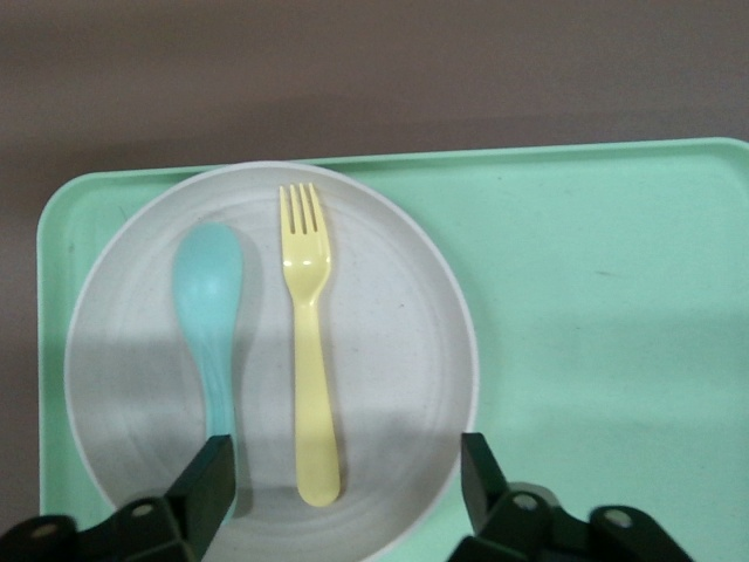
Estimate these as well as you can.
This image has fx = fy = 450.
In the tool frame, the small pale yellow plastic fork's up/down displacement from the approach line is 2.4 centimeters up.
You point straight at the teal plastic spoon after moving 6.7 centimeters left and 3.7 centimeters up.
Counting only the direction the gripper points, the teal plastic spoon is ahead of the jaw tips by 5.6 centimeters.
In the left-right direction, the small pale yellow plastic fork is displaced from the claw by 2.3 centimeters left.
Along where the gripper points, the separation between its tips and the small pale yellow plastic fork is 6.3 centimeters.
